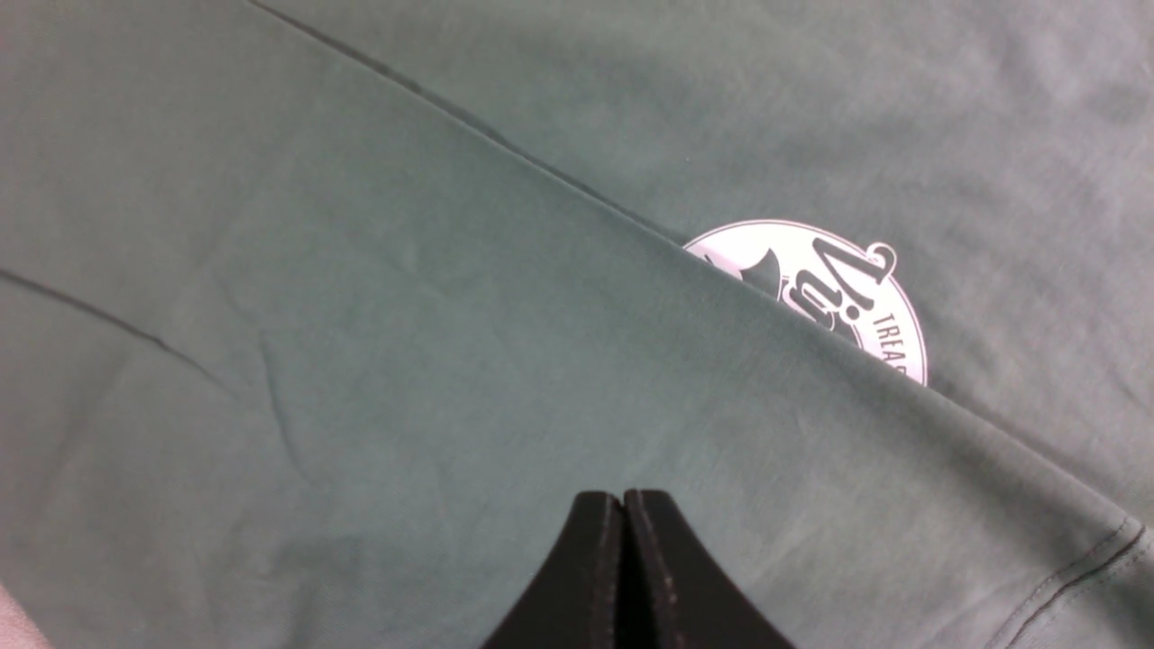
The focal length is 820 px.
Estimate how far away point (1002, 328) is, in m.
0.22
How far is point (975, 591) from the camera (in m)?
0.21
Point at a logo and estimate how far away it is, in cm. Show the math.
Location: (823, 276)
Endpoints: (805, 316), (847, 240)
Apparent span = sqrt((847 - 805)**2 + (316 - 240)**2) = 87 px
Physical span ~ 2.6 cm
Distance = focal length * physical span / apparent span = 820 * 2.6 / 87 = 24.5 cm
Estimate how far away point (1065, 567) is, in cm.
20.8
